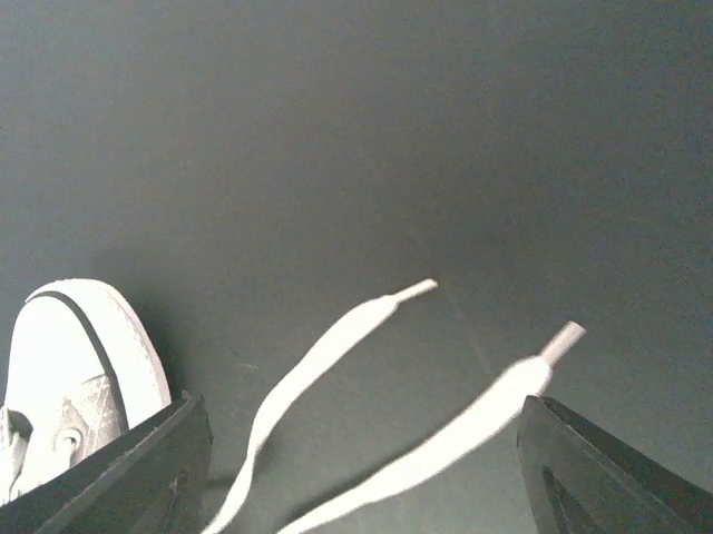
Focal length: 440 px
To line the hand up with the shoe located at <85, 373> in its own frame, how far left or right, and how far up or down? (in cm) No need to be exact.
12 centimetres to the left, 6 centimetres down.
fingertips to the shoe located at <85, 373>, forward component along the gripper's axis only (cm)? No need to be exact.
8 centimetres.
